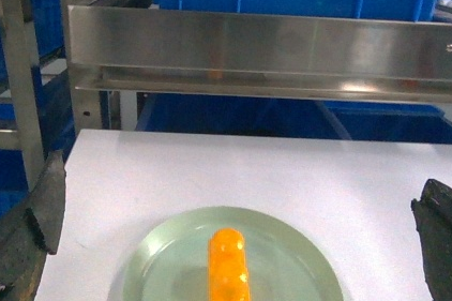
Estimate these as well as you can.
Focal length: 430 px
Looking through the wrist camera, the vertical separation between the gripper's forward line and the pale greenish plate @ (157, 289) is 25.5cm down.
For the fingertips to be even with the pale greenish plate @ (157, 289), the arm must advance 16.0cm.
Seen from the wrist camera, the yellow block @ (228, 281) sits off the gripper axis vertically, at 20.7cm down.
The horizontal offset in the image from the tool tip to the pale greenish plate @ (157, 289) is 4.1cm to the left.
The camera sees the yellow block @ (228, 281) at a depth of 31.9cm.
